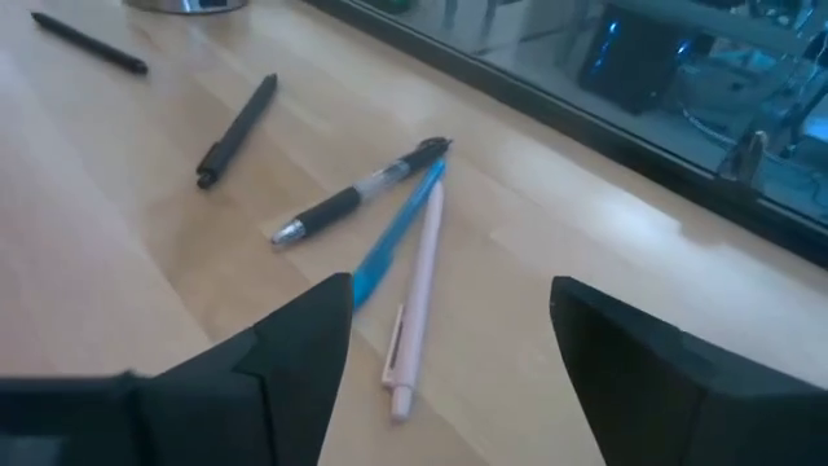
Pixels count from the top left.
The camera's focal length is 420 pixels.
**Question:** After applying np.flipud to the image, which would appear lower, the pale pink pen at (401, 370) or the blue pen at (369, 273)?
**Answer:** the blue pen

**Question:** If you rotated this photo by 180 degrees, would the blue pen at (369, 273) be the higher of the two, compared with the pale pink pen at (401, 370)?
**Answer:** no

